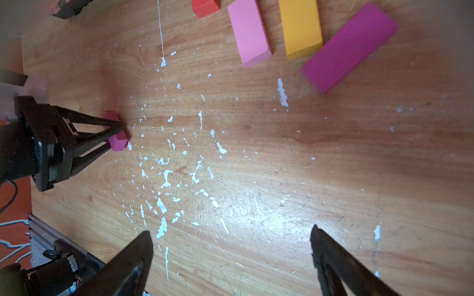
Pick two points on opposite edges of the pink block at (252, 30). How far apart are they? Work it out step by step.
Real size: about 3.0 cm
Edges: (234, 35), (264, 27)
Apparent size = sqrt((264 - 234)^2 + (35 - 27)^2) = 31 px
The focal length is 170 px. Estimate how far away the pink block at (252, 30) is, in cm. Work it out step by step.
Depth = focal length * real size / apparent size = 170 * 3.0 / 31 = 16.5 cm
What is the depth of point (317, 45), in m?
0.14
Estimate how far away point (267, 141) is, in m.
0.18
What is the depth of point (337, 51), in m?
0.13
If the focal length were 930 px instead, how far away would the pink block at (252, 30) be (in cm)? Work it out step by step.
Depth = focal length * real size / apparent size = 930 * 3.0 / 31 = 90.0 cm
